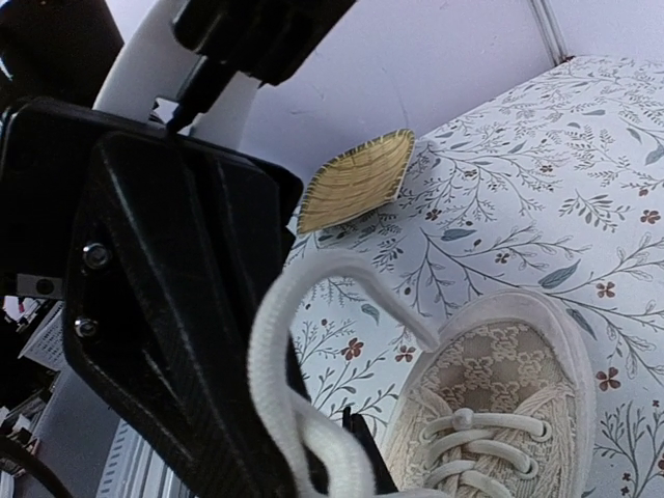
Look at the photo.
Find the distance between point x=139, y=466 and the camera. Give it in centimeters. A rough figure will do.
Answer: 26 cm
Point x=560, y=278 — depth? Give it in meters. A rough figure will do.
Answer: 0.20 m
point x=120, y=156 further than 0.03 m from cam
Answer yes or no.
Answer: Yes
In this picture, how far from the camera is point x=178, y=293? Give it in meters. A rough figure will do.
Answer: 0.05 m
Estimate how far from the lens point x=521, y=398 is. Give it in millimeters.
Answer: 129 mm
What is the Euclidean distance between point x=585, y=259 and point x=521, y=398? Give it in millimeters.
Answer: 128 mm
